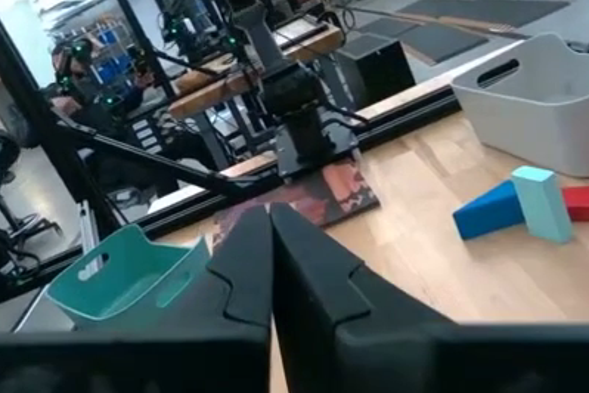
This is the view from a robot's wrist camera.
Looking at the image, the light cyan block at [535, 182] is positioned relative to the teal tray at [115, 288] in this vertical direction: up.
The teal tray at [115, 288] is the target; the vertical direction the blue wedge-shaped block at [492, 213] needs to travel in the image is down.
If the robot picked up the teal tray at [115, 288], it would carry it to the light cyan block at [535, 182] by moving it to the right in the frame.
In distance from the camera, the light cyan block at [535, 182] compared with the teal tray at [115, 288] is closer.
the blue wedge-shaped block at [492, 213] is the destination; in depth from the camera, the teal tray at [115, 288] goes closer
